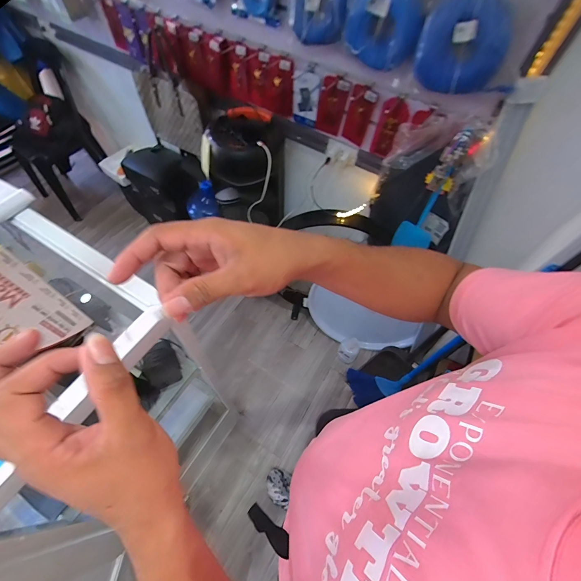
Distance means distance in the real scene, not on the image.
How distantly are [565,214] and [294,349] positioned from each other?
1153mm

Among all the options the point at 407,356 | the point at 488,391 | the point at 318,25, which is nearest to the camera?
the point at 488,391

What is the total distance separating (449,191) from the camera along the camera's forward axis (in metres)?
0.90

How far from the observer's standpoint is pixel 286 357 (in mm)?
1531

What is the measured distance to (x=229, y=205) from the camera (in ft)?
3.74

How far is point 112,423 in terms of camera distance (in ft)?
0.56

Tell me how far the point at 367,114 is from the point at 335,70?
14.8cm

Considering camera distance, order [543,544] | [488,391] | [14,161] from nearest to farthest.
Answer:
[543,544] < [488,391] < [14,161]

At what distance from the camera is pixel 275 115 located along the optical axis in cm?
106.7

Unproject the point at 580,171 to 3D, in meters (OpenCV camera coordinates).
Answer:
(0.661, -0.268, 0.698)

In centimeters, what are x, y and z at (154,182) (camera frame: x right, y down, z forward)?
(-66.4, -51.9, 145.4)

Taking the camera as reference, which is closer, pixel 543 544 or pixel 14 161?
pixel 543 544

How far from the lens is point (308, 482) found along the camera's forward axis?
0.35 metres

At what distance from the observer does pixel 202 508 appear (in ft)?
3.70

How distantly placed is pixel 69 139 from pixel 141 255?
1.90m

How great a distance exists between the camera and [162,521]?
19.0 cm

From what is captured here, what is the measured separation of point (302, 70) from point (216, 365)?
1.23 meters

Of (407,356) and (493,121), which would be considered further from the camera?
(407,356)

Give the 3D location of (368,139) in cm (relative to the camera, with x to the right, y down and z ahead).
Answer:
(24.8, -47.6, 96.7)

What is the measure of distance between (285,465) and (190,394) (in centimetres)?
56.7

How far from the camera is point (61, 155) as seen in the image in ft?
5.33

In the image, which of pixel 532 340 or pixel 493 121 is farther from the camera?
pixel 493 121

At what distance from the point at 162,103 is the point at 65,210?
1022mm
